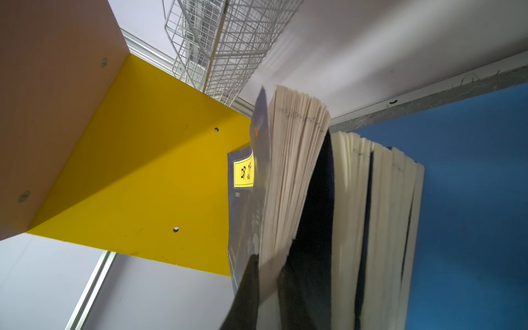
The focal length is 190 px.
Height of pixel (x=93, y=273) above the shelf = 219 mm
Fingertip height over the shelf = 89 mm
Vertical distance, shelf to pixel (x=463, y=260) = 0 mm
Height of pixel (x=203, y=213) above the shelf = 94 mm
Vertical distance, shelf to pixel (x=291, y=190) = 101 mm
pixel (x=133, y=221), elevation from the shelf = 163 mm
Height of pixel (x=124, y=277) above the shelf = 152 mm
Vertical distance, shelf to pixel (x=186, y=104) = 164 mm
